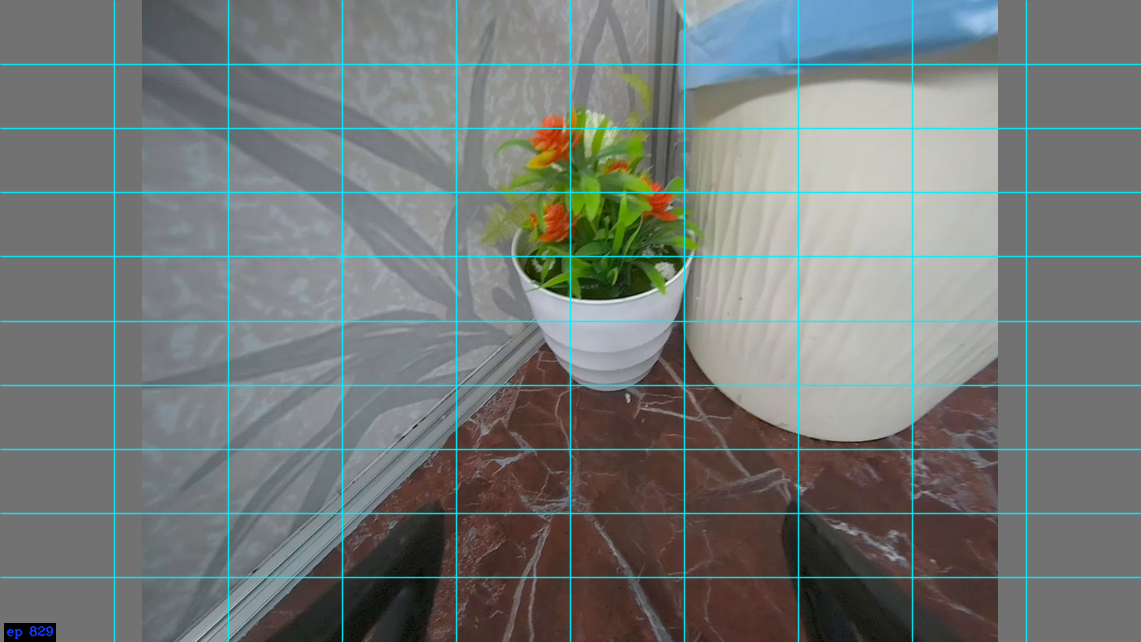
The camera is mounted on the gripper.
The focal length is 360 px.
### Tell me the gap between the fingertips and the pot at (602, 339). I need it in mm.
Distance is 152 millimetres.

